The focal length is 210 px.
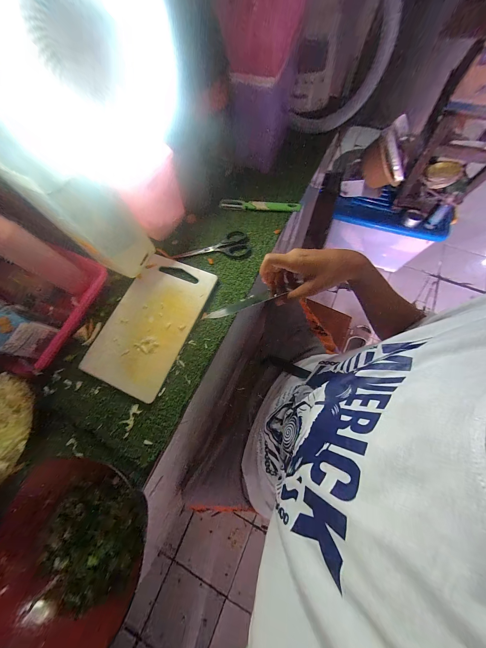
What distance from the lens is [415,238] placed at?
4.051 ft

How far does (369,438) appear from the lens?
0.582ft

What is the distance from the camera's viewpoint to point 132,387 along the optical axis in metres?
0.34

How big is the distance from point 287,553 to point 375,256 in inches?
66.06

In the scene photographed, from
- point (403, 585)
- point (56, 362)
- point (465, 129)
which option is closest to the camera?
point (403, 585)

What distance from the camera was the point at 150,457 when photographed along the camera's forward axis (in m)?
0.31

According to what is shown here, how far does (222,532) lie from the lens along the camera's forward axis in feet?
3.83

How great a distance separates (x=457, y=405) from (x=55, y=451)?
1.624ft

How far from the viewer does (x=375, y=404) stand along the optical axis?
202 millimetres

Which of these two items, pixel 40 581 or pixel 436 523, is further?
pixel 40 581

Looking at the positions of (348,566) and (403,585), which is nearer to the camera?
(403,585)

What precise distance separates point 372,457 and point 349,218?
1.43 meters

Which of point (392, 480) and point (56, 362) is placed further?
point (56, 362)

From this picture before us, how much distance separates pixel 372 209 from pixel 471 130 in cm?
47.7

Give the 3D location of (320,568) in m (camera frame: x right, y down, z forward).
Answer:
(0.056, 0.177, 0.152)

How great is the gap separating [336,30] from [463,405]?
0.69 metres

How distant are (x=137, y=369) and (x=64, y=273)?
0.703 feet

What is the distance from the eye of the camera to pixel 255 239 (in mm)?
436

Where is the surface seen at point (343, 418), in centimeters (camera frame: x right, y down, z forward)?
(10.4, 9.9, 21.9)

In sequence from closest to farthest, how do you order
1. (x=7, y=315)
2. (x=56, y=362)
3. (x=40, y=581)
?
1. (x=40, y=581)
2. (x=7, y=315)
3. (x=56, y=362)

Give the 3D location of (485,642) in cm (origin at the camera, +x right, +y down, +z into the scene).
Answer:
(9.9, 12.9, 8.5)

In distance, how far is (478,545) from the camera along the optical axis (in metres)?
0.10

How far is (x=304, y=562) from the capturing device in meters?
0.17
